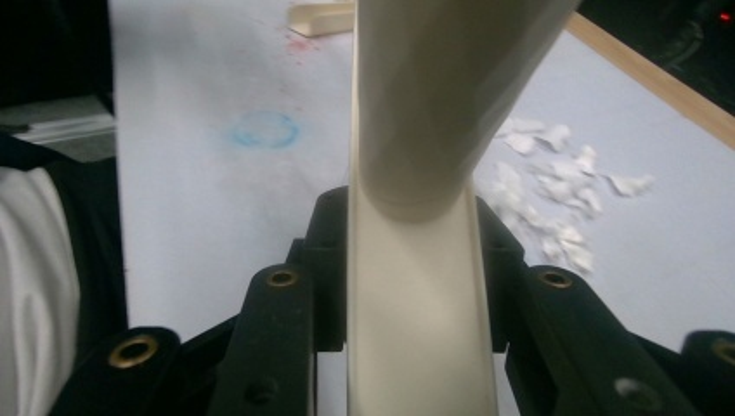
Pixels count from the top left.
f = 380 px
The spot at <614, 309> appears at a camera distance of 229 mm.
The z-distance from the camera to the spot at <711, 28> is 1466 mm.
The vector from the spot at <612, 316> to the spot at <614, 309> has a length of 205 mm.
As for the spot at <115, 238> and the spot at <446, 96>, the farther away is the spot at <115, 238>.
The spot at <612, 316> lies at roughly 61 mm from the camera.
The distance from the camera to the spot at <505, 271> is 80 mm.
